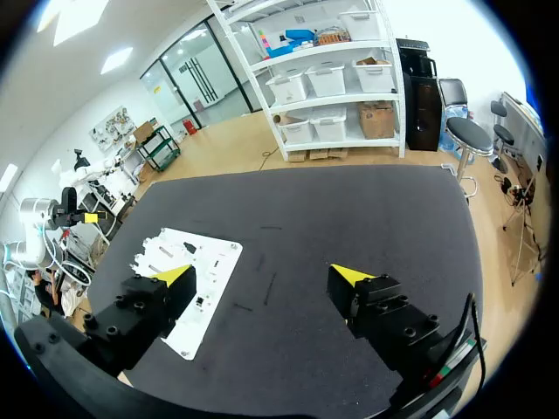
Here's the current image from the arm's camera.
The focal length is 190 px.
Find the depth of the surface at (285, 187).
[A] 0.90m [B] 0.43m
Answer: B
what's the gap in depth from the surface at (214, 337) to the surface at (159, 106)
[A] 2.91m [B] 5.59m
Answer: A
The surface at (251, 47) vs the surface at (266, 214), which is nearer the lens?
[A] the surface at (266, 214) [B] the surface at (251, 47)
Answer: A
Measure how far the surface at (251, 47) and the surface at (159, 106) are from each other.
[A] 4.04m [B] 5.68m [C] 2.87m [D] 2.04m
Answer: C
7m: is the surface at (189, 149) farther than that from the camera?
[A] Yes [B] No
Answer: B
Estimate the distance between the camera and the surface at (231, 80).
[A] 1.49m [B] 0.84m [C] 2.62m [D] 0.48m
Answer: C
